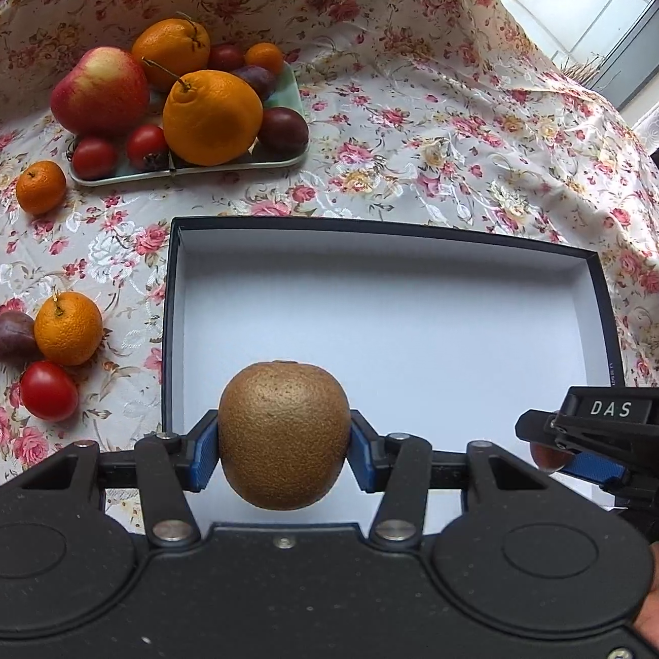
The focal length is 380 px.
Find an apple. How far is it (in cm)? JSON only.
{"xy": [103, 97], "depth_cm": 19.8}
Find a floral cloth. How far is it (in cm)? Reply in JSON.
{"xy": [438, 117], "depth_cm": 30.5}
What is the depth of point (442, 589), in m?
0.04
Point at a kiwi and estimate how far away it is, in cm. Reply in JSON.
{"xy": [283, 415], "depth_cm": 11.5}
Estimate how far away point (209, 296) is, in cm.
22.5
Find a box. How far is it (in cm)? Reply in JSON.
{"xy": [444, 332], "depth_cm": 23.7}
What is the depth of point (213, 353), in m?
0.22
